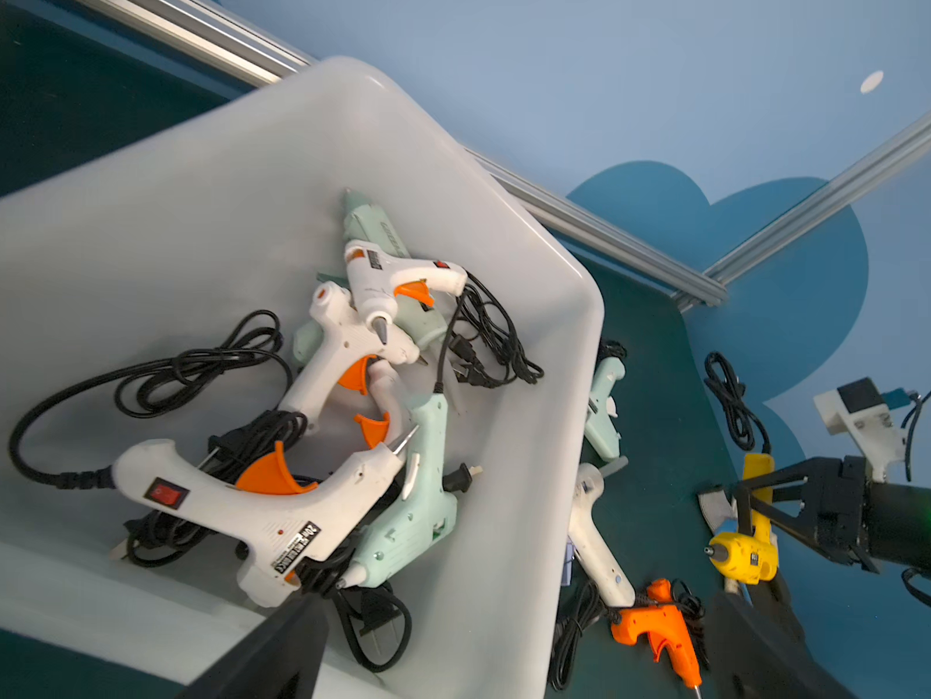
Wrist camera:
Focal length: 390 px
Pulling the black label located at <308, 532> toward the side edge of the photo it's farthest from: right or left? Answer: right
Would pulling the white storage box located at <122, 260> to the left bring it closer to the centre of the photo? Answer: no
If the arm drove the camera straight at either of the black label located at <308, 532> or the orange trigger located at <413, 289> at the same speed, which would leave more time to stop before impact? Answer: the orange trigger
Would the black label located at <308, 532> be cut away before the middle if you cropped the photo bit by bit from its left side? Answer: yes
